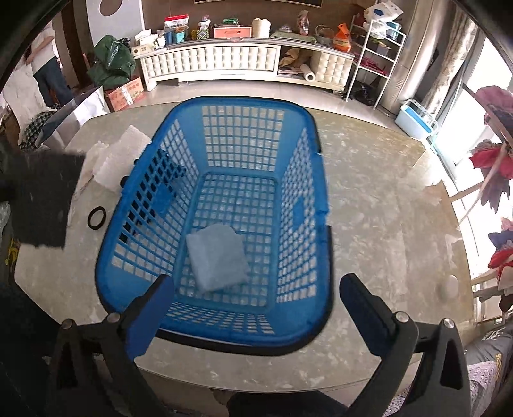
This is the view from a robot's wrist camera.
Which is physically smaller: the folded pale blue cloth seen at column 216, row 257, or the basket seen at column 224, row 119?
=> folded pale blue cloth
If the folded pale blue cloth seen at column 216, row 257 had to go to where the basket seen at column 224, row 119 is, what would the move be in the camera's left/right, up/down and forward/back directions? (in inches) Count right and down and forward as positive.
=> (0, -8, 0)
